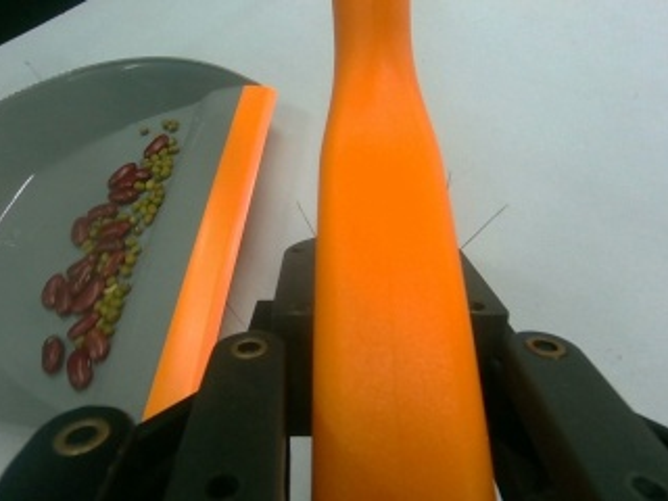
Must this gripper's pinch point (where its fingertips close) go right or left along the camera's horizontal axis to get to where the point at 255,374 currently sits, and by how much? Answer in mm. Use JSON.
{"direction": "left", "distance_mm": 19}

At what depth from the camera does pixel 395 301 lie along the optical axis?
7.2cm

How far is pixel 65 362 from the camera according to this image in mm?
186

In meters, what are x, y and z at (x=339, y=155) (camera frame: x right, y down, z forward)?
(0.001, -0.018, 0.086)

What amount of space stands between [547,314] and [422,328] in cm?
11.7

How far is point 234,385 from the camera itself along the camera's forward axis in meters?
0.064

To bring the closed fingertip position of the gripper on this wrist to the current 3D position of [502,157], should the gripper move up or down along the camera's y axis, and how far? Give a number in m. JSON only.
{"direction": "up", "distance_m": 0.050}

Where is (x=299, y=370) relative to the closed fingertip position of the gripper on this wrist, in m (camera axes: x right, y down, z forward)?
(-0.014, 0.015, -0.032)

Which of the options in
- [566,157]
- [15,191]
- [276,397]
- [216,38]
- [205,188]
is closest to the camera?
[276,397]

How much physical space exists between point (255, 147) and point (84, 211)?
99 millimetres

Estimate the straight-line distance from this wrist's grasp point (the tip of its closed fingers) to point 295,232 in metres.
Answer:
0.099

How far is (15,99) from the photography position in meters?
0.221

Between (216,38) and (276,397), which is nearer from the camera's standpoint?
(276,397)

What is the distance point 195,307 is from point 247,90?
0.372 ft

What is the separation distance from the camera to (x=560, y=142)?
0.212 m

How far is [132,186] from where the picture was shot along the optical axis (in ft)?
0.741

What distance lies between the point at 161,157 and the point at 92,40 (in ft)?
0.599

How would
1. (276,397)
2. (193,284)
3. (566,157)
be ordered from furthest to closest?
(566,157) > (193,284) > (276,397)

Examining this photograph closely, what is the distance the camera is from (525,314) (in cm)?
16.8

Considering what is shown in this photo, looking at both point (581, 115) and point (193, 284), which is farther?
point (581, 115)

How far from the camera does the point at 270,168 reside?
23.3 centimetres

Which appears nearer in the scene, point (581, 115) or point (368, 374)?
point (368, 374)

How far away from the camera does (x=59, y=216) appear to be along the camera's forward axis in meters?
0.227

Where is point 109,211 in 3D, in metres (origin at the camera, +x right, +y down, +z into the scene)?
(-0.110, -0.019, 0.221)

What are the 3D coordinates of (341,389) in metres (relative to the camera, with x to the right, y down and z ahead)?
(0.001, 0.020, 0.066)

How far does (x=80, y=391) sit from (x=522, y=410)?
174 mm
